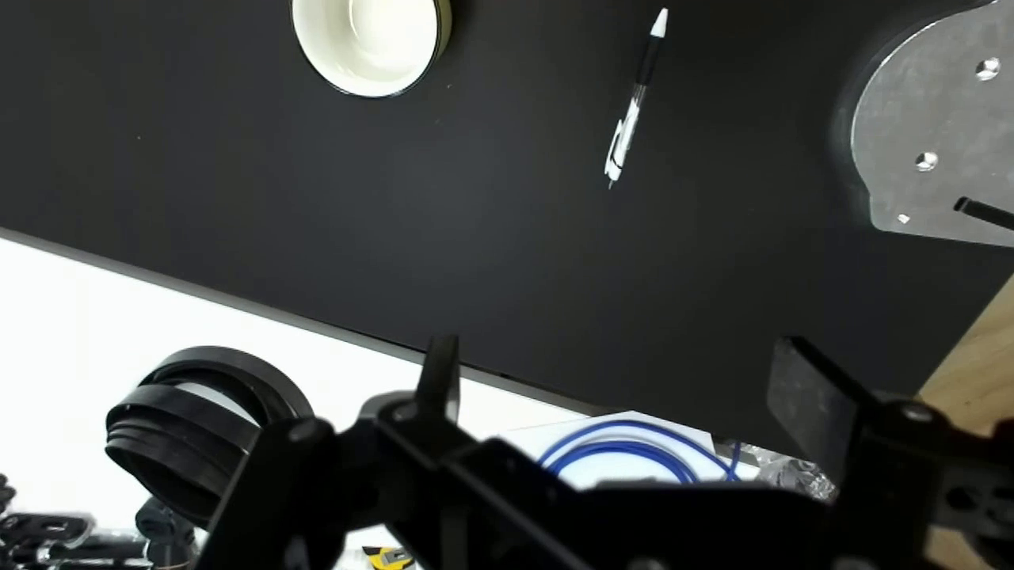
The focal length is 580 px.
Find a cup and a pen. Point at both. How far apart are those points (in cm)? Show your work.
Cup: at (376, 44), depth ≈ 39.4 cm
Pen: at (624, 134), depth ≈ 47.0 cm
Offset across the image ≈ 18.8 cm
Depth offset = 47.0 − 39.4 = 7.6 cm
Straight-line distance = √(offset across the image² + depth offset²) = √(18.8² + 7.6²) = 20.3 cm
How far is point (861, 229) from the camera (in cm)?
50.3
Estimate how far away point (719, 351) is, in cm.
57.2
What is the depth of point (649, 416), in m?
0.629
